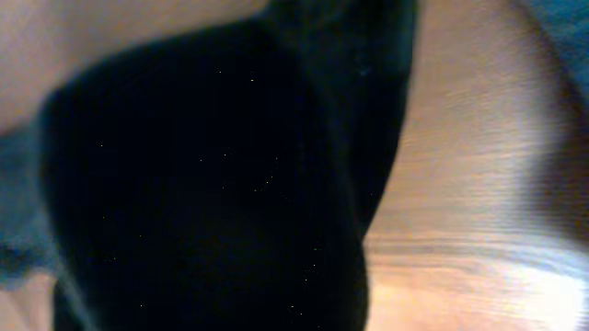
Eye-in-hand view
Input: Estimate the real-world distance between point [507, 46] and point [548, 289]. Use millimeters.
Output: Approximately 123 millimeters.
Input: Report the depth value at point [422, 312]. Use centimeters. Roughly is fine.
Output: I'd say 19 centimeters.
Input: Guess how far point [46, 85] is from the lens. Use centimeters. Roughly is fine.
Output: I'd estimate 32 centimeters.
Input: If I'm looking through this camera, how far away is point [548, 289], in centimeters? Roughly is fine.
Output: Its depth is about 15 centimeters.
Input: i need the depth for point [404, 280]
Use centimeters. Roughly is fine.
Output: I'd say 19 centimeters.
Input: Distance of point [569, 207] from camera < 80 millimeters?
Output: No
